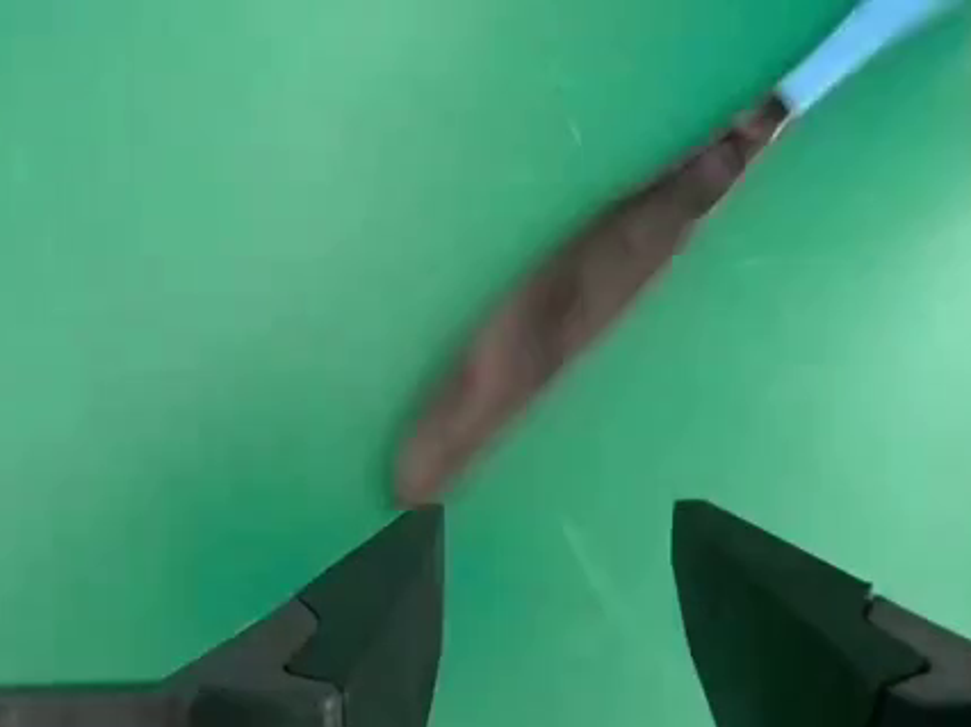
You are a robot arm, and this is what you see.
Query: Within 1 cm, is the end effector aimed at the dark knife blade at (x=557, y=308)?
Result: No
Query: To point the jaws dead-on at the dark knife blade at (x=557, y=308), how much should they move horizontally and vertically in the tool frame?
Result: 2 mm right, 24 mm up
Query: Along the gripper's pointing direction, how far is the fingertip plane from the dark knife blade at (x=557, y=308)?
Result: 55 mm
